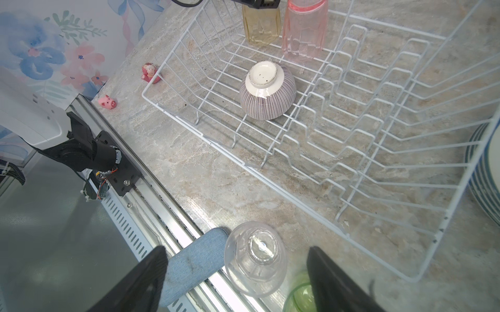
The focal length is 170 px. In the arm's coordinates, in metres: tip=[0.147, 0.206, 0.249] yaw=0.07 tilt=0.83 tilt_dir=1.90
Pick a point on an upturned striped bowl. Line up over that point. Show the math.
Upturned striped bowl: pixel (266, 93)
Going straight down, the gripper lands at: (271, 230)
Gap right in the image ≈ 0.012 m (measured parallel to the ground, though from here the point appears left of the landing spot)
Gap up in the image ≈ 0.212 m
Image right, in the arm's axes = (cos(yaw), sin(yaw)) = (cos(0.07), sin(0.07)) = (0.998, 0.070)
Image up, in the arm's axes = (-sin(yaw), cos(yaw)) = (-0.070, 0.998)
Move = gap right · image right + gap up · image up = 0.012 · (0.998, 0.070) + 0.212 · (-0.070, 0.998) = (-0.003, 0.212) m
New position = tip + move = (0.147, 0.206) + (-0.003, 0.212) = (0.144, 0.418) m
Distance to move = √((-0.003)² + 0.212²) = 0.212 m
Lined up already (within 0.02 m)? 0.212 ≥ 0.02, so no
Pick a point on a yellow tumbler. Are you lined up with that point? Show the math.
Yellow tumbler: pixel (261, 29)
Going straight down, the gripper lands at: (271, 230)
Gap right in the image ≈ 0.009 m (measured parallel to the ground, though from here the point appears left of the landing spot)
Gap up in the image ≈ 0.380 m
Image right, in the arm's axes = (cos(yaw), sin(yaw)) = (cos(0.07), sin(0.07)) = (0.998, 0.070)
Image up, in the arm's axes = (-sin(yaw), cos(yaw)) = (-0.070, 0.998)
Move = gap right · image right + gap up · image up = 0.009 · (0.998, 0.070) + 0.380 · (-0.070, 0.998) = (-0.018, 0.380) m
New position = tip + move = (0.147, 0.206) + (-0.018, 0.380) = (0.129, 0.586) m
Distance to move = √((-0.018)² + 0.380²) = 0.380 m
Lined up (within 0.02 m)? 0.380 ≥ 0.02, so no
